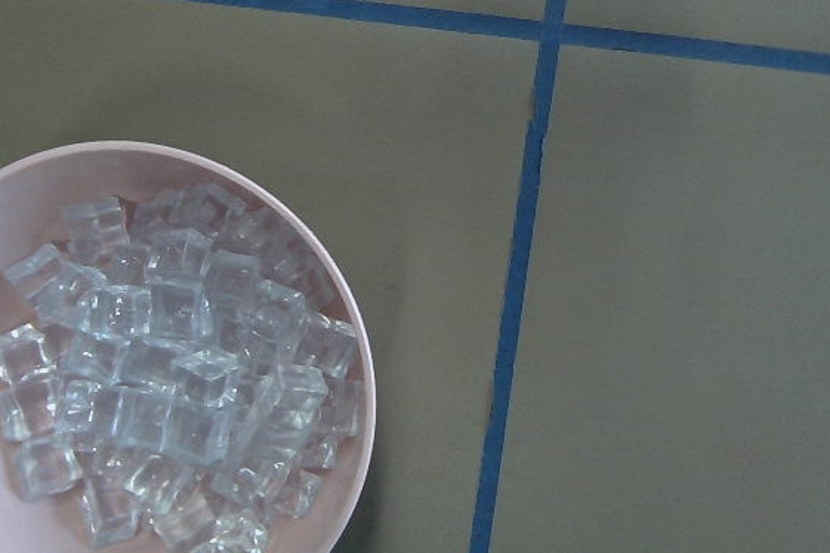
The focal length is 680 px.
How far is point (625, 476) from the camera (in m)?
0.349
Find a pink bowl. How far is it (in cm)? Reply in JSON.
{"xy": [8, 541], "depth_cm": 30.4}
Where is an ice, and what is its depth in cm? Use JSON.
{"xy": [45, 465], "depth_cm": 31.9}
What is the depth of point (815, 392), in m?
0.343
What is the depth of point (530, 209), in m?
0.349
